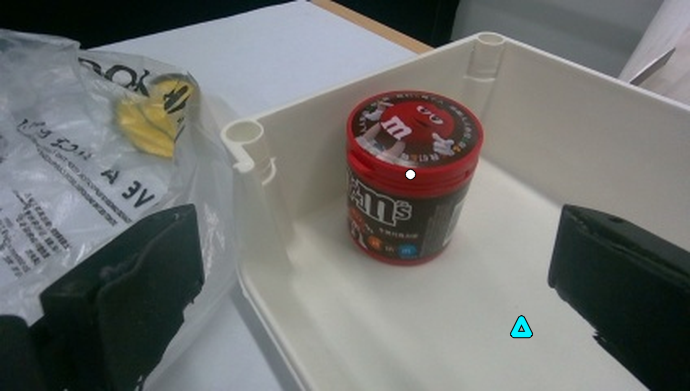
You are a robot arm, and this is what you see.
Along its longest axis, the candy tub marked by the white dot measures 9.2cm.
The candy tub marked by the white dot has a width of 5.6cm.
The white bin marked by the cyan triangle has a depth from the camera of 17.5cm.
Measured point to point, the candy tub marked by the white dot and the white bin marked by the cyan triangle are 9.9cm apart.
